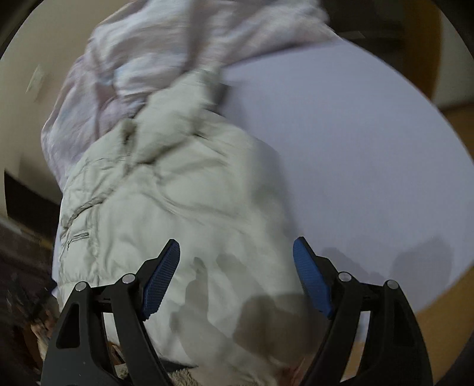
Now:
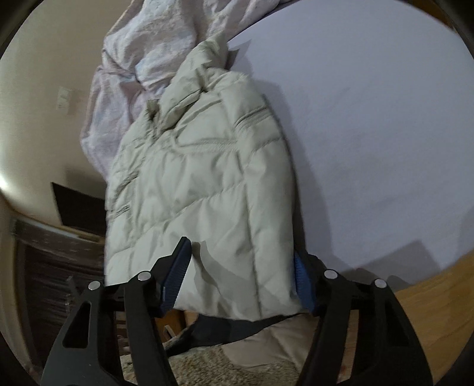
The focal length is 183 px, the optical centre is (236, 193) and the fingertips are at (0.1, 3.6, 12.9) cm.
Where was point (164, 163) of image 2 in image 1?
[148, 212]
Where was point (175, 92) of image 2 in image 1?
[163, 127]
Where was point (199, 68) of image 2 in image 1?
[195, 107]
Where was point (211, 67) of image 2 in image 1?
[209, 109]
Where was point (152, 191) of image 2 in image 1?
[128, 239]
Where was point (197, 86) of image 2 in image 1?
[189, 127]
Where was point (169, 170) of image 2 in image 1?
[156, 225]
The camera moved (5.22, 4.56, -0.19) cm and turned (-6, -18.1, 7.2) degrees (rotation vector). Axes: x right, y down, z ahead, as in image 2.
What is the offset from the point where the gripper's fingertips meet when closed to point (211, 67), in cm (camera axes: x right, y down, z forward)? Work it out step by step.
In image 1: (209, 109)
Lens distortion: noticeable, but triangulation still works here
With the camera's turn undone = (209, 109) rotated by (6, 18.1, -7.2) degrees = (255, 86)
Parallax in x = 255 - 211 = 44 px
Pixels from centre = 255 - 236 = 19 px
Depth = (focal length * move right - pixels from centre * move ahead) / parallax = (183 * 5.22 - 19 * (-0.19)) / 44 = (955.26 - (-3.61)) / 44 = 958.87 / 44 = 21.8 cm
Right of the camera ~ -3.5 cm
Down from the camera ~ -18.2 cm
From the fingertips = (right, down, depth) - fingertips = (-3.5, -18.2, 21.8) - (0.1, 3.6, 12.9) = (-3.6, -21.8, 8.9) cm
If I closed now, would that point be between the fingertips? no
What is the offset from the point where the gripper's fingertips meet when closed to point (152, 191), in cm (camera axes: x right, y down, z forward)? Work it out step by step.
In image 1: (128, 239)
Lens distortion: too large to triangulate
Estimated depth ~ 21.2 cm
Right of the camera ~ -10.5 cm
Down from the camera ~ -0.2 cm
From the fingertips = (right, down, depth) - fingertips = (-10.5, -0.2, 21.2) - (0.1, 3.6, 12.9) = (-10.6, -3.8, 8.3) cm
If I closed now, would that point be between the fingertips? no
